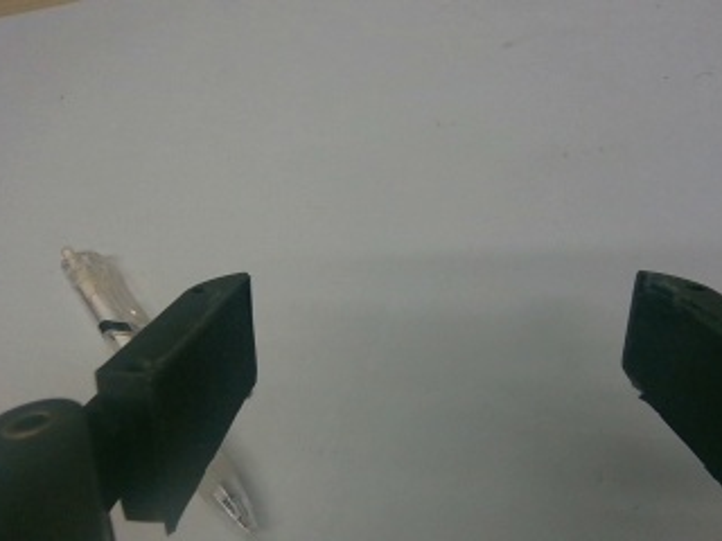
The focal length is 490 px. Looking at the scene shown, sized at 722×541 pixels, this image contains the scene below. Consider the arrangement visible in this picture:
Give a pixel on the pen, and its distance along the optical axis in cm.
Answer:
(102,296), 20.6 cm

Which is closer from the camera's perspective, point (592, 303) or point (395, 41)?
point (592, 303)

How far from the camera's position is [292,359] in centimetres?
16.7

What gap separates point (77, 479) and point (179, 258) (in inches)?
6.38

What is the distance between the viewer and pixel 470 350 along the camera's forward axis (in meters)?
0.15

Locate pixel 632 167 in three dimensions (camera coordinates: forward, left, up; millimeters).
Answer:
(166, -96, 36)

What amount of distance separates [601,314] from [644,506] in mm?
53

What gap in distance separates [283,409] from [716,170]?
164mm

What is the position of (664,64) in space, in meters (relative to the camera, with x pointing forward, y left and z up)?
(0.185, -0.120, 0.082)

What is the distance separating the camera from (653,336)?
3.32 inches

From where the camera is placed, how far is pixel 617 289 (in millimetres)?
146

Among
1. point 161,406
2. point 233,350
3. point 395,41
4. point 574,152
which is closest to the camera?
point 161,406

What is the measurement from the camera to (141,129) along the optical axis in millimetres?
264

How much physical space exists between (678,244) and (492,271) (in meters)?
0.06

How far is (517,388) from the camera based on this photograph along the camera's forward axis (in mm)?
140

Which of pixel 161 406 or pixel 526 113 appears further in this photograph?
pixel 526 113

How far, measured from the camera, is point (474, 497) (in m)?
0.13

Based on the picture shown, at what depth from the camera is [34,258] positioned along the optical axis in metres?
0.23
